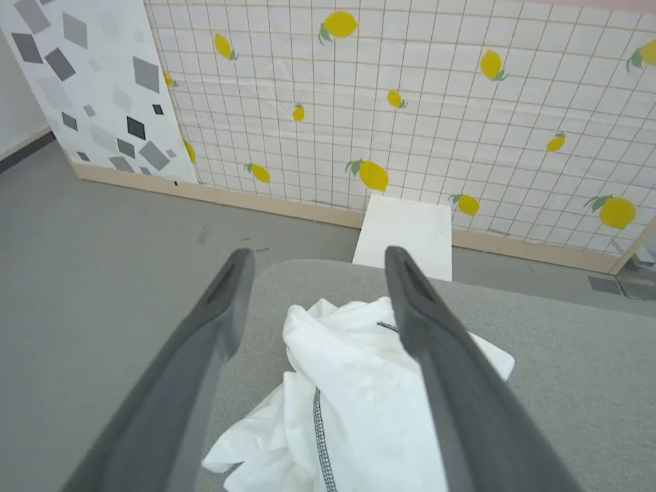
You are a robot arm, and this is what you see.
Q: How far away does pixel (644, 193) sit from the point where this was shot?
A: 76.6 cm.
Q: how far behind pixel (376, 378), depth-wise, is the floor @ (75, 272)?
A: 64.6 cm.
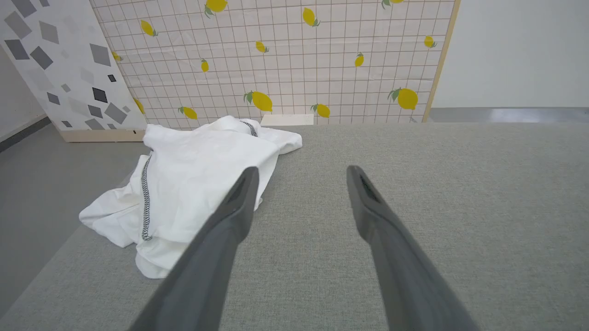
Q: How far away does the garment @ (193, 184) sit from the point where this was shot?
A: 22.1 cm.
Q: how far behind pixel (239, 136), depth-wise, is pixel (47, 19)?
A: 52.4 cm.
